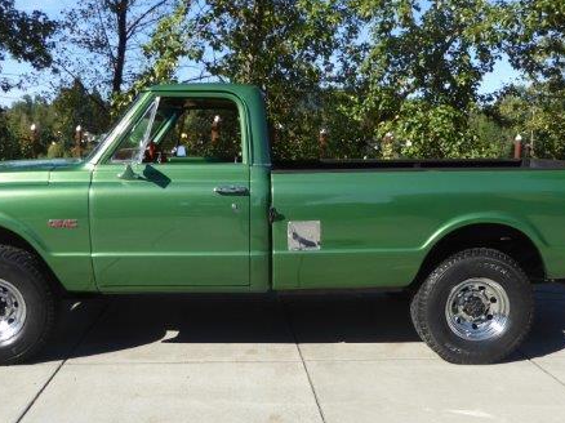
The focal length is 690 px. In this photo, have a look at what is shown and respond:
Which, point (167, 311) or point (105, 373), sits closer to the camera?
point (105, 373)

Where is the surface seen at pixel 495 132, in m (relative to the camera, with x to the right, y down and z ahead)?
(3.83, -1.42, 12.59)

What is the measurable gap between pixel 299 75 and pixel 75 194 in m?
5.07

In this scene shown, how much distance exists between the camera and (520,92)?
1051 centimetres

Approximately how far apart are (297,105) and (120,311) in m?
4.24

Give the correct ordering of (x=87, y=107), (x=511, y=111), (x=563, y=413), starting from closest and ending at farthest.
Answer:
(x=563, y=413) < (x=511, y=111) < (x=87, y=107)

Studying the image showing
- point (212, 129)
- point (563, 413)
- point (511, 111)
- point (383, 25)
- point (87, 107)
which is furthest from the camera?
point (87, 107)

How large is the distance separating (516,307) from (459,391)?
87cm

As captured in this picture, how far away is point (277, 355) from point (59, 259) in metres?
1.71

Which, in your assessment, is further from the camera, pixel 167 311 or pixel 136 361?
pixel 167 311

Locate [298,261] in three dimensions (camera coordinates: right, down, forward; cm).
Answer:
(11, 35, 486)

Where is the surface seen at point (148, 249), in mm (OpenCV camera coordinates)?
(-923, 264, 4778)

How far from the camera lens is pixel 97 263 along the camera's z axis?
15.7ft

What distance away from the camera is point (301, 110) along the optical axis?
953 cm

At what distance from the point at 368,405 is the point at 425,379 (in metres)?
0.64

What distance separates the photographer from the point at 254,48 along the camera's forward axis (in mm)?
9051

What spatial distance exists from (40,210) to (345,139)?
5.39 metres

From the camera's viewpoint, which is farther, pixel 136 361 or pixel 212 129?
pixel 212 129

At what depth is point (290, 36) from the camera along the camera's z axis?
8818 millimetres

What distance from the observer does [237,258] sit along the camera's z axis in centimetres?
482

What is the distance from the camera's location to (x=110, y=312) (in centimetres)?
630

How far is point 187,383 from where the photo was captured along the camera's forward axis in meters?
4.51

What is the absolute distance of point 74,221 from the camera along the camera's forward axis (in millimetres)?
4725
